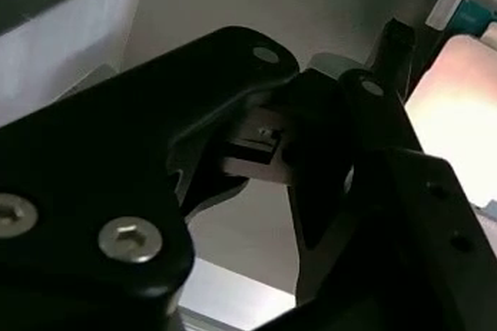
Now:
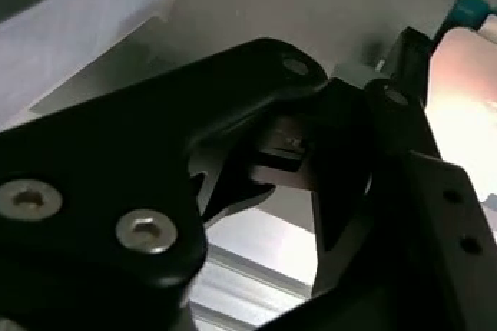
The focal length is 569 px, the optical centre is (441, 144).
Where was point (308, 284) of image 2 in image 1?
out of view
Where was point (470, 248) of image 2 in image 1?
on the gripper
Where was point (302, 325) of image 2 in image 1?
on the gripper
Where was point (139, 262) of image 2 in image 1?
on the gripper
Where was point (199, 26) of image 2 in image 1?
hidden
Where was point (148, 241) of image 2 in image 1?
on the gripper
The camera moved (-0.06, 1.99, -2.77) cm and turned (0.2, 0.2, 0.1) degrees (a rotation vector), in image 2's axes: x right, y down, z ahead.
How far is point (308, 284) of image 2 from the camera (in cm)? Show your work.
Match in image 1: out of view, so can't triangulate
Depth by eye ≈ 25.8 cm
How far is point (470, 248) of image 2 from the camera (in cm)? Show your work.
Match in image 1: it moves with the camera, so can't triangulate
Depth by eye ≈ 8.2 cm
